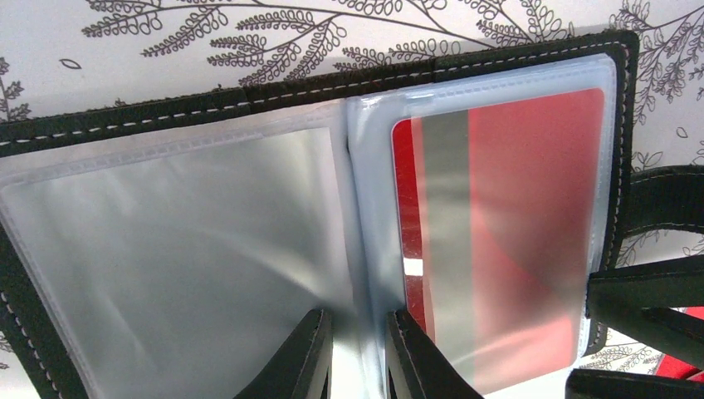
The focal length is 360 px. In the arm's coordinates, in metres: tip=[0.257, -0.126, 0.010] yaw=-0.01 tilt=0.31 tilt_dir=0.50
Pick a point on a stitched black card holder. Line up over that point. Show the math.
Stitched black card holder: pixel (45, 135)
Going straight down, the gripper lands at: (360, 328)
Offset right in the image ≈ -0.062 m
Offset up in the image ≈ 0.053 m
Image right, in the arm's axes = (cos(yaw), sin(yaw)) = (cos(-0.01), sin(-0.01)) = (1.000, -0.010)
Image up, in the arm's axes = (-sin(yaw), cos(yaw)) = (0.010, 1.000)
Move = offset right * image right + offset up * image up = -0.062 * (1.000, -0.010) + 0.053 * (0.010, 1.000) = (-0.061, 0.054) m
New position = tip + move = (0.257, -0.126) + (-0.061, 0.054) = (0.196, -0.072) m
Length of the move = sqrt((-0.061)^2 + 0.054^2) = 0.081 m
Lined up already (within 0.02 m)? 0.081 >= 0.02, so no
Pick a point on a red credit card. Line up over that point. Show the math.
Red credit card: pixel (497, 162)
Going straight down, the gripper lands at: (360, 328)
Offset right in the image ≈ 0.034 m
Offset up in the image ≈ 0.043 m
Image right, in the arm's axes = (cos(yaw), sin(yaw)) = (cos(-0.01), sin(-0.01)) = (1.000, -0.010)
Image up, in the arm's axes = (-sin(yaw), cos(yaw)) = (0.010, 1.000)
Move = offset right * image right + offset up * image up = 0.034 * (1.000, -0.010) + 0.043 * (0.010, 1.000) = (0.034, 0.043) m
New position = tip + move = (0.257, -0.126) + (0.034, 0.043) = (0.291, -0.083) m
Length of the move = sqrt(0.034^2 + 0.043^2) = 0.055 m
Lined up already (within 0.02 m)? 0.055 >= 0.02, so no
